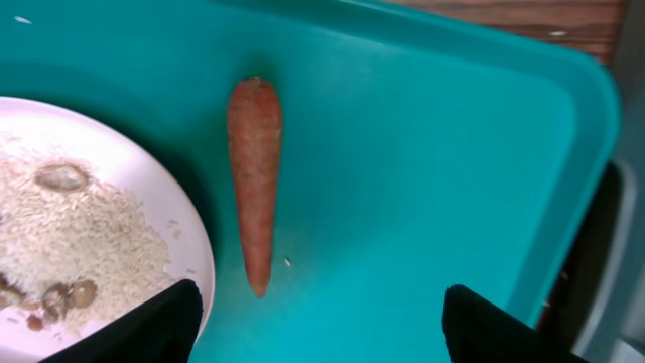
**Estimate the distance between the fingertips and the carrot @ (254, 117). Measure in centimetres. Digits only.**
9.7

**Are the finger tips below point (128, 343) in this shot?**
no

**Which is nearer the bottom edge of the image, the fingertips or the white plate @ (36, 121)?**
the fingertips

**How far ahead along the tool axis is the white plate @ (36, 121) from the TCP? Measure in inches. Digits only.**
3.5

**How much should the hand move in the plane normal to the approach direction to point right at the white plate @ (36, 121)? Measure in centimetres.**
14.4 left, then 2.8 up

